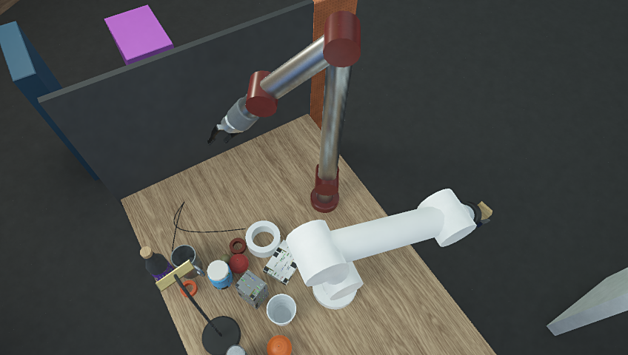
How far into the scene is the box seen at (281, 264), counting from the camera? 1.35 m.
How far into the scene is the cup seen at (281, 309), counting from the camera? 1.30 m.
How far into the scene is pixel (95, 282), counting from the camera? 2.25 m.
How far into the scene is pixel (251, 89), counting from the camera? 1.01 m.
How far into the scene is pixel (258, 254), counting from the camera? 1.36 m.
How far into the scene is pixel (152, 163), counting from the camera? 1.43 m.
